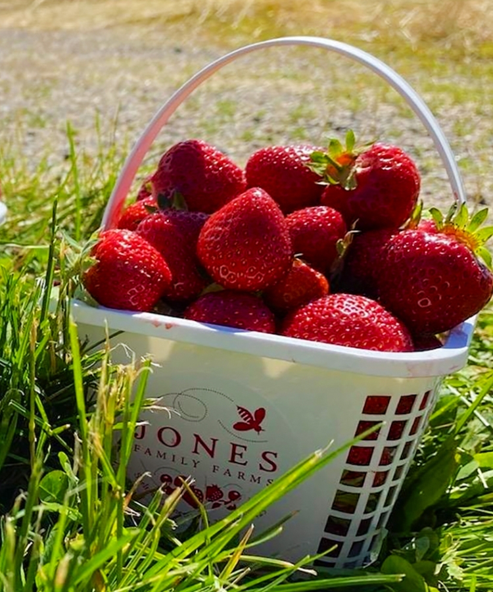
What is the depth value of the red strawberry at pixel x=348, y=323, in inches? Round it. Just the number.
18

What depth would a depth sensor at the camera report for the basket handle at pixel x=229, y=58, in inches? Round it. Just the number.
21

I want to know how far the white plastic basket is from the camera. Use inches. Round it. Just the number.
18

